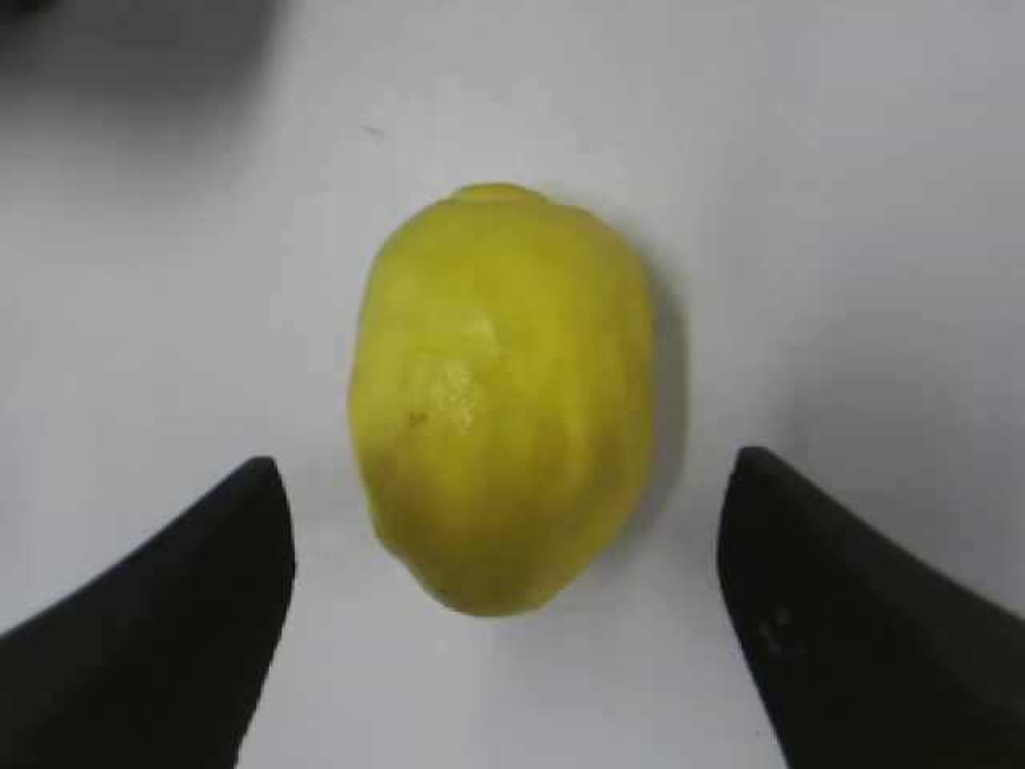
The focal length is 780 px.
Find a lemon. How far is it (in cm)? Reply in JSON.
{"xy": [503, 385], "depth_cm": 13.6}
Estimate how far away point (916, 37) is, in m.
0.173
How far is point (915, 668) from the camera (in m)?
0.068
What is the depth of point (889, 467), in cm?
18.9
